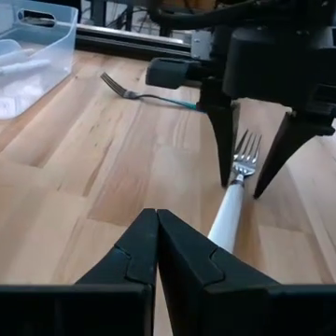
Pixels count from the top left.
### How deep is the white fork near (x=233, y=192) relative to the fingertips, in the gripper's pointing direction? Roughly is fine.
Approximately 5 in.

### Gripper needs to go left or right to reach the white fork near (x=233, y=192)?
From what I can see, right.

